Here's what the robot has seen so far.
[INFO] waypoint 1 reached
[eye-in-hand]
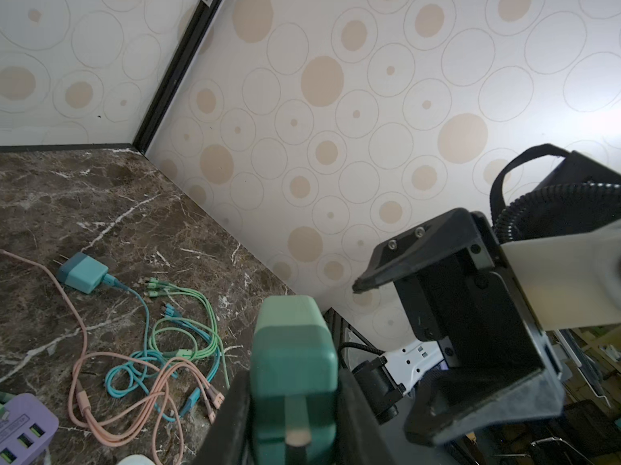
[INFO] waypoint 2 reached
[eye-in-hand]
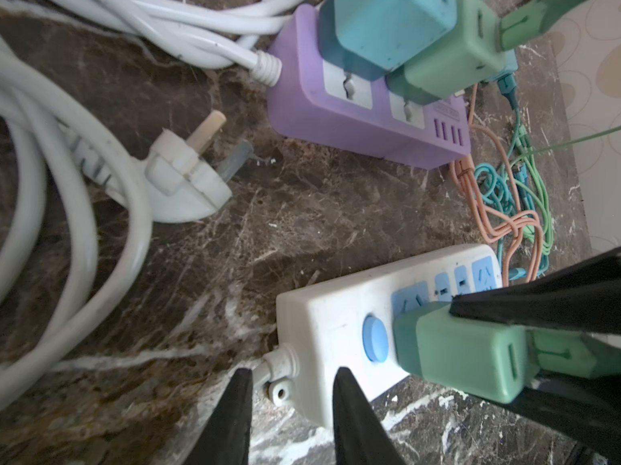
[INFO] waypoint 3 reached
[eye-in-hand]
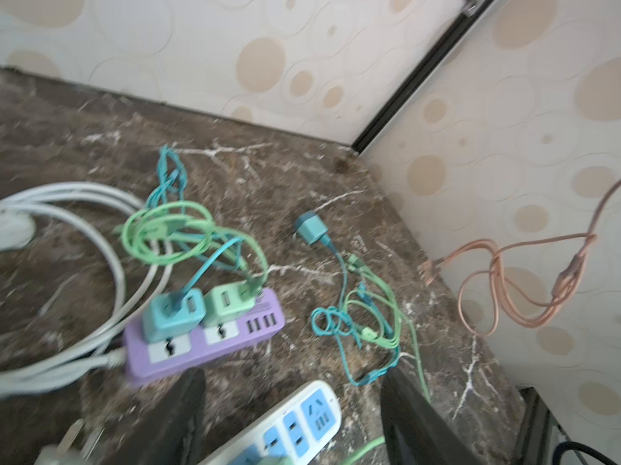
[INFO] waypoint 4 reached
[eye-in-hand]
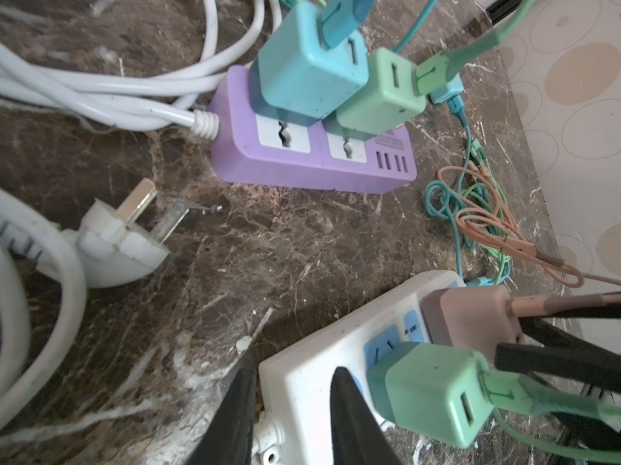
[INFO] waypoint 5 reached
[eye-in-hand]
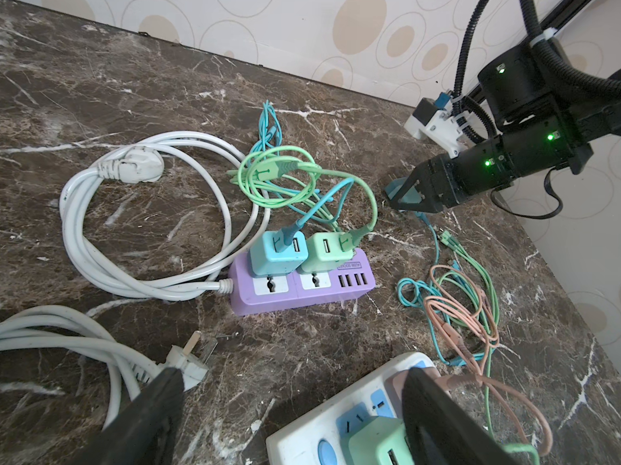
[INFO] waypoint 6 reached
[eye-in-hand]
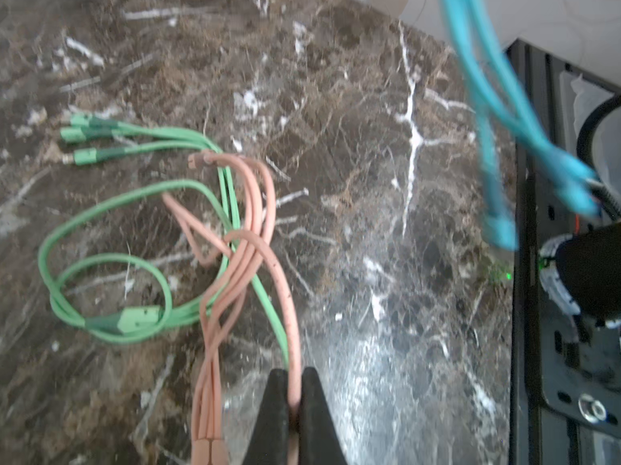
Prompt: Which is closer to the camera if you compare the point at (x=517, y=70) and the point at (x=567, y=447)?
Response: Looks like the point at (x=567, y=447).

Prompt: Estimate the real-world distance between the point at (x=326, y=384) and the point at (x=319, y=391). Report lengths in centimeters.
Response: About 10.3 centimeters, straight-line.

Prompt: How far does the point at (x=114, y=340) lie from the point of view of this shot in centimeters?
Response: Looks like 14.9 centimeters.

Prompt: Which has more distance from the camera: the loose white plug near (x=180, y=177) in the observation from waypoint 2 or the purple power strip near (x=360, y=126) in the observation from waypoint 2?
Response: Farther: the purple power strip

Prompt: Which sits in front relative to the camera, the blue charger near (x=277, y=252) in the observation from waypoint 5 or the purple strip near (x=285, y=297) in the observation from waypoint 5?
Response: The blue charger is closer.

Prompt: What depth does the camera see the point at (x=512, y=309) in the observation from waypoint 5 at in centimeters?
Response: Approximately 47.0 centimeters.

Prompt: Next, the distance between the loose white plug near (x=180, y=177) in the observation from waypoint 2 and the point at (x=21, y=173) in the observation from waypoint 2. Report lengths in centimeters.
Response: approx 4.8 centimeters

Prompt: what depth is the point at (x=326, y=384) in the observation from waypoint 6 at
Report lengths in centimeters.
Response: 17.3 centimeters, roughly.

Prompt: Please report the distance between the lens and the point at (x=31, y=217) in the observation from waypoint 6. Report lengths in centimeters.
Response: The camera is 16.1 centimeters from the point at (x=31, y=217) in the observation from waypoint 6.

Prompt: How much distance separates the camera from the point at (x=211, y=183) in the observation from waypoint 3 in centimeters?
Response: I'd say 40.9 centimeters.

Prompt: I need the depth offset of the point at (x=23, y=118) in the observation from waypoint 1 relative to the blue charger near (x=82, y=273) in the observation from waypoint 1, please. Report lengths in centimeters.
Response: Close to 10.3 centimeters.

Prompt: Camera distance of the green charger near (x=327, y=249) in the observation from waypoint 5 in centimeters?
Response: Around 24.5 centimeters.

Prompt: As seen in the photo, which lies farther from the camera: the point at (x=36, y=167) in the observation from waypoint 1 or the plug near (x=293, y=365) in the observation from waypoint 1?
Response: The point at (x=36, y=167) in the observation from waypoint 1 is deeper.

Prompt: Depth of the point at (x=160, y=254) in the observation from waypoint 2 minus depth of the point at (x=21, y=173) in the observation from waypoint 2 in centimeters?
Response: The gap is 2.7 centimeters.

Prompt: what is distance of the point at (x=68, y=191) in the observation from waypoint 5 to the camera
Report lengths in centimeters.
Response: It's about 21.8 centimeters away.

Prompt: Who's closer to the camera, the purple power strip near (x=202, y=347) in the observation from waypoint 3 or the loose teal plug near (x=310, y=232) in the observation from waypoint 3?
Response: Going with the purple power strip.

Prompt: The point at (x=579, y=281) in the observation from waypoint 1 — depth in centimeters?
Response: The point at (x=579, y=281) in the observation from waypoint 1 sits about 14.8 centimeters away.

